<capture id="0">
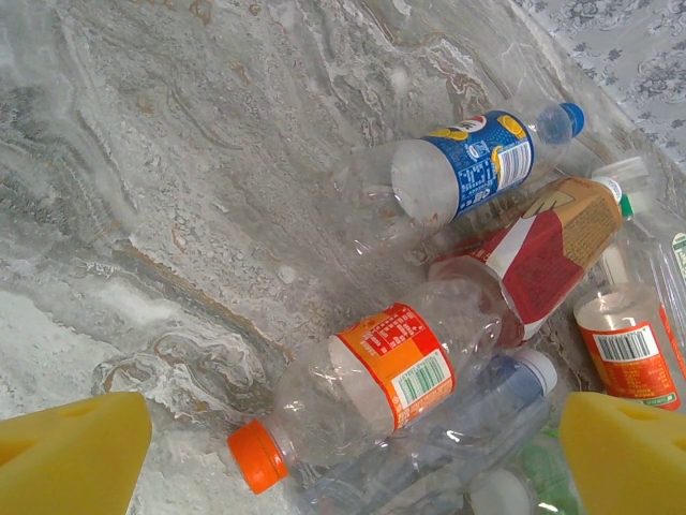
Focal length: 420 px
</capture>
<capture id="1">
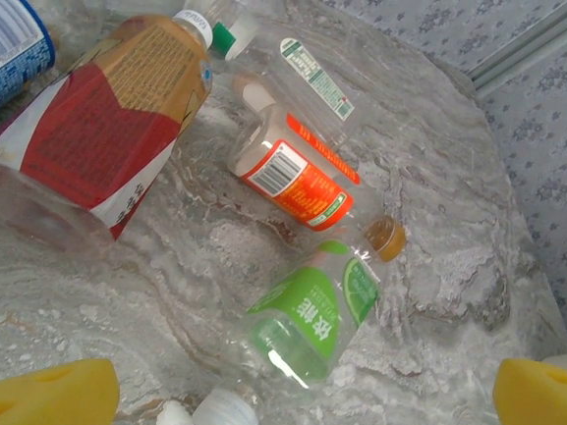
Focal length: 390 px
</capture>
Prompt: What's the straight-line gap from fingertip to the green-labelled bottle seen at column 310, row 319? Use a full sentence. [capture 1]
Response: The gap from the gripper tips to the green-labelled bottle seen at column 310, row 319 is around 5.2 inches.

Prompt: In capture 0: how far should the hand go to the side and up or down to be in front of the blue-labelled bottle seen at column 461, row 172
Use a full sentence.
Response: Centering the claw on the blue-labelled bottle seen at column 461, row 172 means moving it 2.4 inches to the right and 0.5 inches up.

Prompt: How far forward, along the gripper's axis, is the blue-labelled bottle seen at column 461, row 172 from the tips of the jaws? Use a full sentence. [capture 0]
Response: For the fingertips to be even with the blue-labelled bottle seen at column 461, row 172, the arm must advance 6.7 inches.

